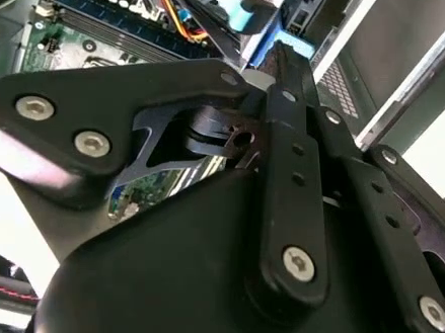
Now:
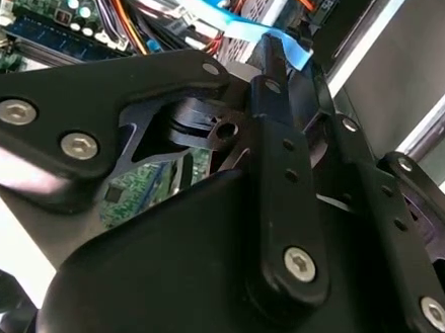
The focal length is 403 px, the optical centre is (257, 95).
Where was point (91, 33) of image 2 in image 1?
[127, 5]
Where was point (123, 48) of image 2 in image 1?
[155, 18]
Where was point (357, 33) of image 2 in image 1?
out of view
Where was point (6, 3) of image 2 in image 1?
out of view
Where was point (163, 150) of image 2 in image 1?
on the gripper
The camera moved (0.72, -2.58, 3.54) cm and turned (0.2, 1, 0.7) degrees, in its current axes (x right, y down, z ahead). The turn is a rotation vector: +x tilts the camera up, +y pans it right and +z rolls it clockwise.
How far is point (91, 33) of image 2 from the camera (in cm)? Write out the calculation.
In image 1: (127, 5)
Lens distortion: small
Without the rotation = (127, 5) rotated by (-0.2, -1, -0.7) degrees = (118, 8)
Disparity in x = 118 − 91 = 27 px
Pixels from centre = 118 − 257 = -139 px
Depth = (focal length × move right − pixels from centre × move ahead) / disparity = (403 × 0.72 − (-139) × 3.54) / 27 = (290.16 − (-492.06)) / 27 = 782.22 / 27 = 29.0 cm
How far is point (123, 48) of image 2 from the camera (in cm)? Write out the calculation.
In image 1: (155, 18)
Lens distortion: small
Without the rotation = (155, 18) rotated by (-0.2, -1, -0.7) degrees = (147, 20)
Disparity in y = 20 − 48 = -28 px
Pixels from centre = 20 − 95 = -75 px
Depth = (focal length × move down − pixels from centre × move ahead) / disparity = (403 × (-2.58) − (-75) × 3.54) / (-28) = (-1039.74 − (-265.5)) / (-28) = -774.24 / (-28) = 27.7 cm
